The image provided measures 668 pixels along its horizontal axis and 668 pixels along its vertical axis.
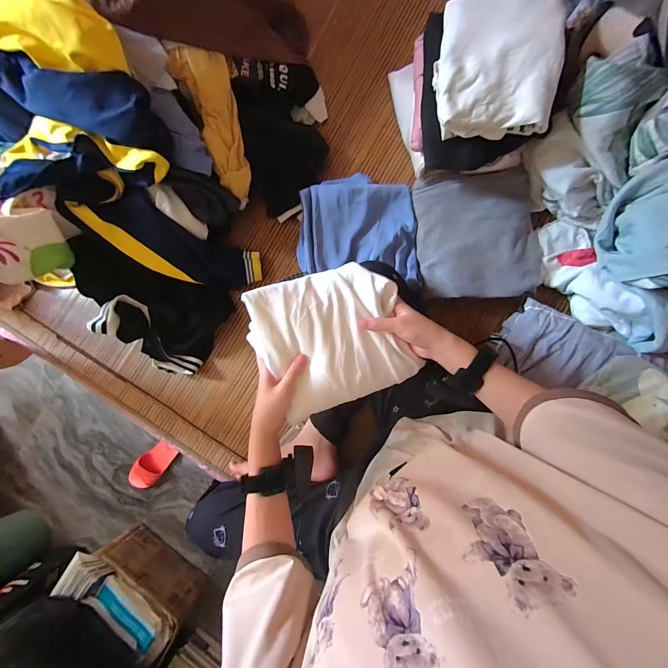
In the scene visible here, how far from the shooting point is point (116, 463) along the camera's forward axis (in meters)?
1.090

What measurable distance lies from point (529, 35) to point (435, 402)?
22.70 inches

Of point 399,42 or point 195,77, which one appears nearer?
point 195,77

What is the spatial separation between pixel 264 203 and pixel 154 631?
1.177 m

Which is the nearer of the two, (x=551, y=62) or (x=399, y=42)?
(x=551, y=62)

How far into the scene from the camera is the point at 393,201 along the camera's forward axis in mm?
634

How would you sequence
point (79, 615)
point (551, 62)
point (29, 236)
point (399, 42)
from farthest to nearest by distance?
point (79, 615), point (399, 42), point (29, 236), point (551, 62)

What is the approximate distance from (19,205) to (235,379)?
0.486m

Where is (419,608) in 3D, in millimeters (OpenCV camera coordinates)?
(61, 195, 219)

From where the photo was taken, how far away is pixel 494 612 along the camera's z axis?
19.5 centimetres

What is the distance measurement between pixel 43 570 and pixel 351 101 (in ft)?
5.199

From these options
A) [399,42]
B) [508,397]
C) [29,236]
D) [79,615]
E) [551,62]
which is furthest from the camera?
[79,615]

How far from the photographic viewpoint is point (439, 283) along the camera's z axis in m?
0.613

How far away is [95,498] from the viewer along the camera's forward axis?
3.503ft

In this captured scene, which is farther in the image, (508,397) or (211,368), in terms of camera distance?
(211,368)

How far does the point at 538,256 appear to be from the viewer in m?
0.605

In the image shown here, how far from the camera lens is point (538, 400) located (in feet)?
1.135

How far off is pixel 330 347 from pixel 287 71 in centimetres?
57.5

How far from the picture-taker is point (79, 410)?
44.89 inches

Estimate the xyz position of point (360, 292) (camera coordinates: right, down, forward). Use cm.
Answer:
(3.8, -6.1, 45.5)

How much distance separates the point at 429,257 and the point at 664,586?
537mm

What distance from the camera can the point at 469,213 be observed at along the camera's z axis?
0.602 meters

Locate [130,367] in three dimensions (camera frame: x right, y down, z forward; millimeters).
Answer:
(-460, 77, 697)
